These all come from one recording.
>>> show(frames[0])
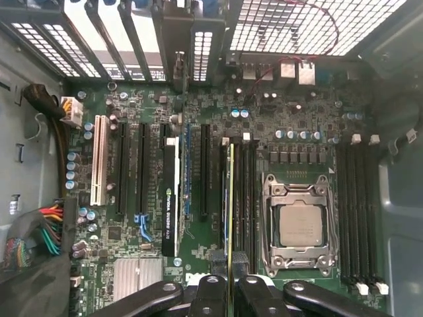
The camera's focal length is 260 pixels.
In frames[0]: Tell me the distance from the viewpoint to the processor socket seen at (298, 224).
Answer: Depth: 26.0cm.
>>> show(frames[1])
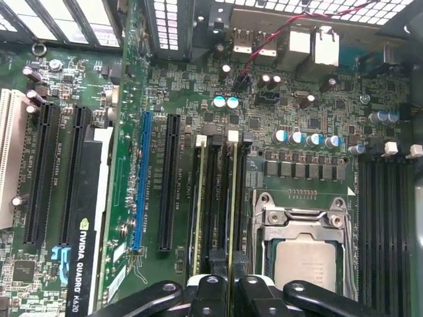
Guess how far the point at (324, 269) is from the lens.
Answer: Depth: 17.9cm.
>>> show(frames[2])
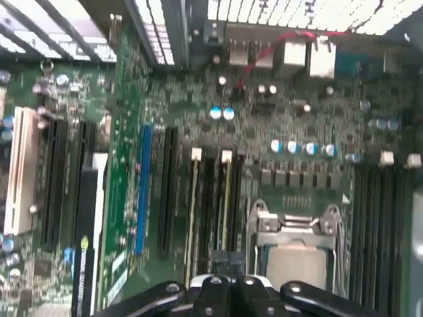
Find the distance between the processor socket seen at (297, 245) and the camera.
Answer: Depth: 18.9cm.
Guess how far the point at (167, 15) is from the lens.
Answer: 12.4cm from the camera.
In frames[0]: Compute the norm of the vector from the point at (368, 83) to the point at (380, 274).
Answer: ~20.4cm
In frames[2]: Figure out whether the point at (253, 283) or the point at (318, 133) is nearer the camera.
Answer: The closer one is the point at (253, 283).
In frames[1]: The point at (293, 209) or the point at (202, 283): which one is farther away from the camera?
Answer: It would be the point at (293, 209).
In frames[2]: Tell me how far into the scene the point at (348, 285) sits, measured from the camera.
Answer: The depth is 19.4cm.
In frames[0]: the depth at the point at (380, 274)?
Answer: 26.5cm, roughly.
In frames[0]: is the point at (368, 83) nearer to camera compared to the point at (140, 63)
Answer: No.
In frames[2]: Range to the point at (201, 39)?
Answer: It's about 17.5cm away.
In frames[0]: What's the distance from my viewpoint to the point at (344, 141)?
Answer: The camera is 27.3cm from the point at (344, 141).
